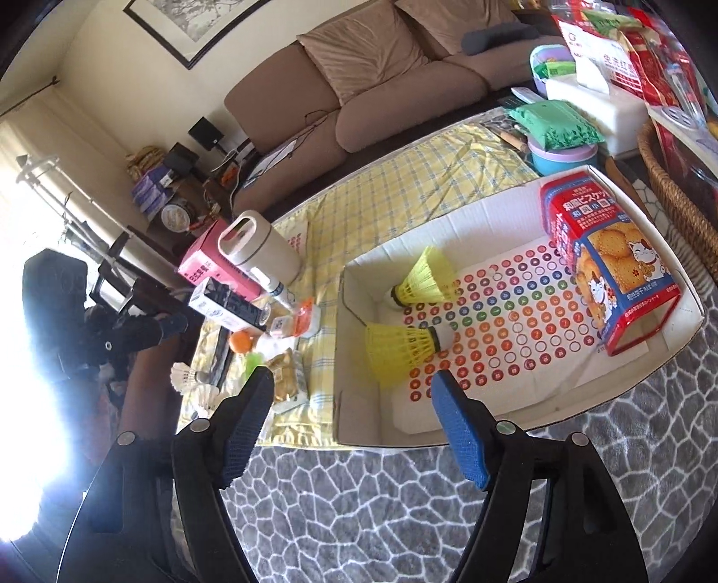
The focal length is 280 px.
Which has the lower depth value, pixel (422, 243) or pixel (412, 70)?
pixel (422, 243)
How far is pixel (247, 86) from where the picture was taken (inches)? A rough figure will do.
48
camera to pixel (343, 294) distance pls
In inches, please. A rough figure will do.
11
Relative to the camera, is pixel (160, 378) nearer than pixel (522, 114)?
no
Please report the distance between the lens and pixel (375, 302). In inches, please. A rough figure will do.
13
